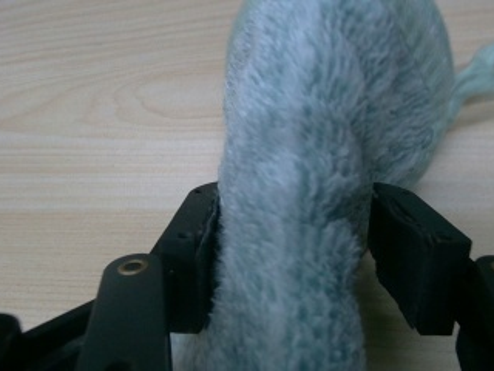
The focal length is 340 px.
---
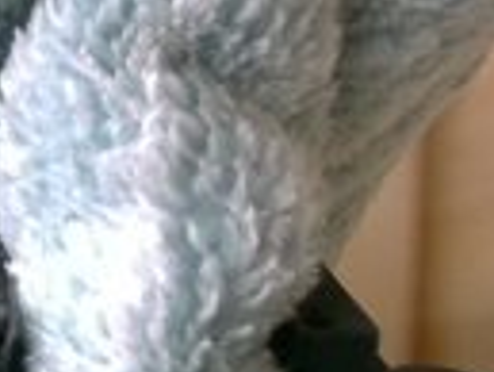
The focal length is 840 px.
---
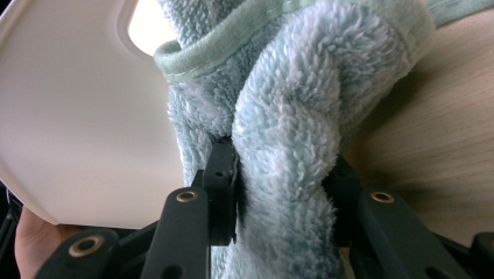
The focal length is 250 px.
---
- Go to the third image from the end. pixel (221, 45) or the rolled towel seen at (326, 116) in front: the rolled towel seen at (326, 116)
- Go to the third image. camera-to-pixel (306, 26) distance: 6.6 cm
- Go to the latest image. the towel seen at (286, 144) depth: 6.7 cm
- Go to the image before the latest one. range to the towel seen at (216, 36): 6.9 cm
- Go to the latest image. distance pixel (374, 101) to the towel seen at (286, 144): 3.5 cm
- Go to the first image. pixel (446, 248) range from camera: 6.4 cm
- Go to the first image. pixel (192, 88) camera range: 17.7 cm
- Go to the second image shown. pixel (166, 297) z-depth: 6.6 cm
